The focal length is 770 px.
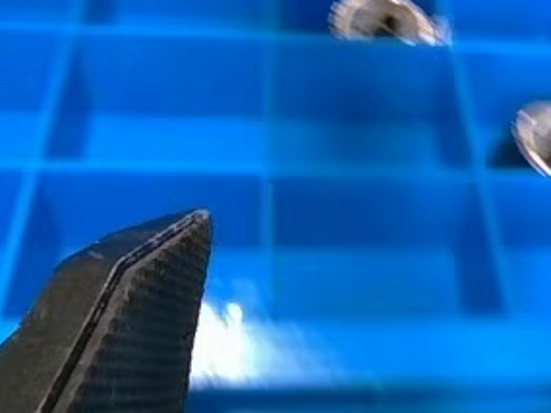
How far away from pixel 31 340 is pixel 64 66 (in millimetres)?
148

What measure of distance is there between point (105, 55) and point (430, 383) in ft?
0.435

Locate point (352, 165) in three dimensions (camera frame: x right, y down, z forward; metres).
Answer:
(0.023, -0.012, 0.224)

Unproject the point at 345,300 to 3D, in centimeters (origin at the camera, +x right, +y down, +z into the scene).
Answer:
(1.9, 2.4, 20.0)

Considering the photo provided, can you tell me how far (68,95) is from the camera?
212 mm

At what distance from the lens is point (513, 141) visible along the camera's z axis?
0.217 meters

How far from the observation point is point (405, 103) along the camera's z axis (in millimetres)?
227

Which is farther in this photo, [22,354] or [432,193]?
[432,193]

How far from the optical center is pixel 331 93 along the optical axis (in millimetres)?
226

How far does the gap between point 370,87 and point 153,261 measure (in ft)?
0.492

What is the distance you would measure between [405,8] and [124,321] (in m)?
0.180

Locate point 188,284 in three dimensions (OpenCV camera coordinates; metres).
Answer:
(-0.010, 0.010, 0.098)

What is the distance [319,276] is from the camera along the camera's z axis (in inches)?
8.00

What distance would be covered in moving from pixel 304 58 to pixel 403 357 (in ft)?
0.353

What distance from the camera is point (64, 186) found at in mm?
188

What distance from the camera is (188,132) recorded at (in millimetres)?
229

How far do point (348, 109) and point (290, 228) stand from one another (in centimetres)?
4.8

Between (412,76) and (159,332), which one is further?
(412,76)

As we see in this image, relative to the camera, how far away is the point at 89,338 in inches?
2.91

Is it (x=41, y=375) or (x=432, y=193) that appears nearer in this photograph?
(x=41, y=375)

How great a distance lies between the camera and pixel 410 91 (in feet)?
0.736
